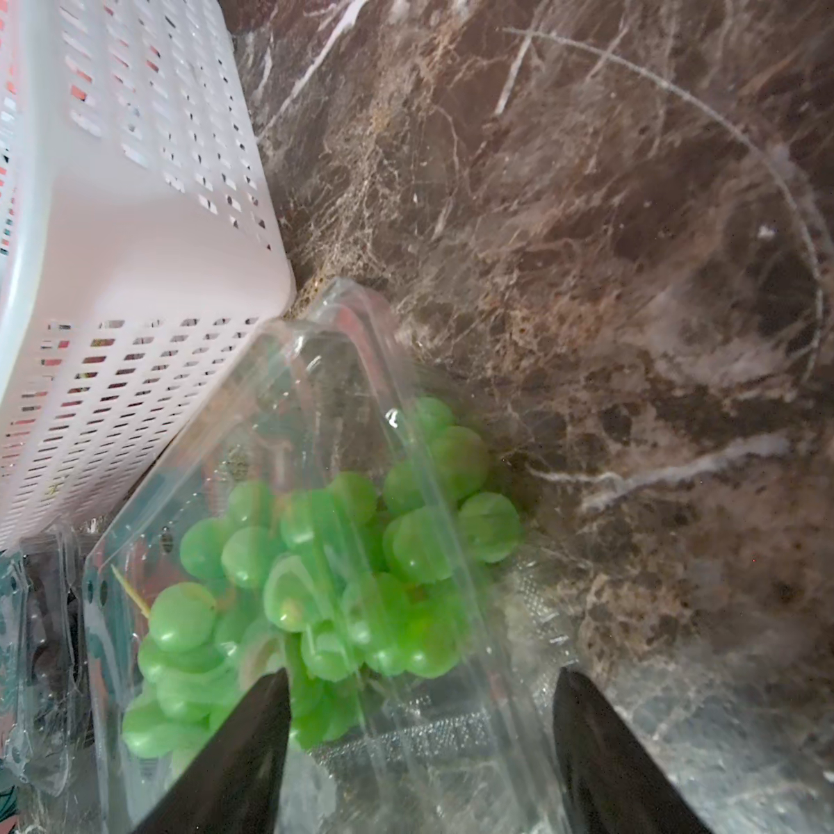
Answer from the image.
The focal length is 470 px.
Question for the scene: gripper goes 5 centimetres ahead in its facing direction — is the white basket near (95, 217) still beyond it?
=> Yes.
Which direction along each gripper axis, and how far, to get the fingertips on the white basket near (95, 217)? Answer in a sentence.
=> The TCP reaches the white basket near (95, 217) after a tool-frame translation of 8.8 centimetres to the left, 7.9 centimetres up and 7.3 centimetres forward.
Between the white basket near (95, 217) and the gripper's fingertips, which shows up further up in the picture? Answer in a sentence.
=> The white basket near (95, 217) is further up in the picture.
